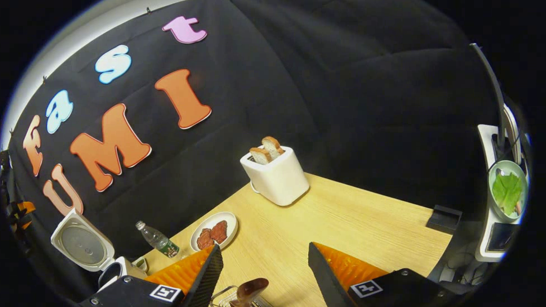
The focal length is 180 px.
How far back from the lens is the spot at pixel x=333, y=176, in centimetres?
108.6 cm
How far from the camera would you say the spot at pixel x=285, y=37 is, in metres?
0.740 m
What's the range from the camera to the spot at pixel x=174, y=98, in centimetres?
67.6 cm
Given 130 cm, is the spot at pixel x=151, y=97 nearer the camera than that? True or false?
true
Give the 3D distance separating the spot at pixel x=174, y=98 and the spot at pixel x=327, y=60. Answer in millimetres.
703 mm
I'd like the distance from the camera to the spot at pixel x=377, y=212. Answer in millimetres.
333 mm
